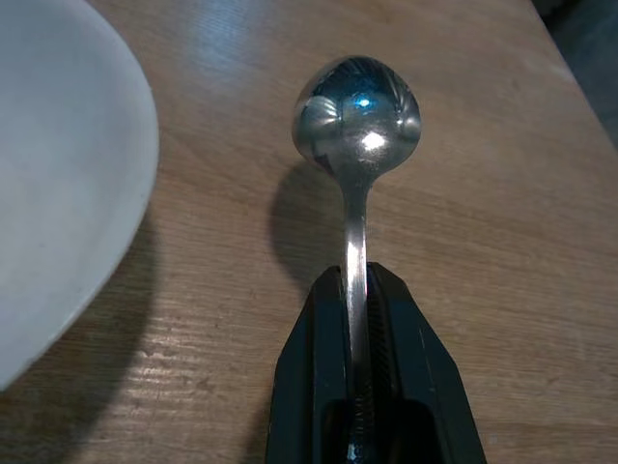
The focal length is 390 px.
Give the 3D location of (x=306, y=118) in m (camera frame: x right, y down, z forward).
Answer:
(-0.001, -0.033, 0.121)

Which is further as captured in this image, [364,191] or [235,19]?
[235,19]

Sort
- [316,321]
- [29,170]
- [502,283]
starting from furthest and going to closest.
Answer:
[502,283]
[29,170]
[316,321]

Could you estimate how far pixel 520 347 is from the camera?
0.473 ft

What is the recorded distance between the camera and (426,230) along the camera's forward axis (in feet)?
0.51

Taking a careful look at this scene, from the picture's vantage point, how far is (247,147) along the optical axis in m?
0.15

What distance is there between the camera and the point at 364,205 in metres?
0.12

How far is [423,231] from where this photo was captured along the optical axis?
6.11 inches

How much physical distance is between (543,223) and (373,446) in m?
0.15

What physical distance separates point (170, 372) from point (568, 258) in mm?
174

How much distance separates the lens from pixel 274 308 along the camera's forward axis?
0.12 metres

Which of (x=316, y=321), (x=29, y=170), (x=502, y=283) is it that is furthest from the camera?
(x=502, y=283)

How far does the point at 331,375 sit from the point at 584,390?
0.13m

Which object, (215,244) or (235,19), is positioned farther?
(235,19)

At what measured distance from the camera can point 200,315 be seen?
0.11 meters

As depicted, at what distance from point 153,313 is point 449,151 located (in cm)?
14.9

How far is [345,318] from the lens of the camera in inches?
3.13

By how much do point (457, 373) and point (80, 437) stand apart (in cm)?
8.5

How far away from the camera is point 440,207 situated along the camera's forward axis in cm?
16.6

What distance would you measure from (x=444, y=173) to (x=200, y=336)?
126 millimetres

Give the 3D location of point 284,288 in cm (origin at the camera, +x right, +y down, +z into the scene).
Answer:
(-0.8, 2.0, 12.5)

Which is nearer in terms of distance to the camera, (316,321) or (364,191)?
(316,321)

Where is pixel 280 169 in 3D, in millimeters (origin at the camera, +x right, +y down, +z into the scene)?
(-11, -21, 148)
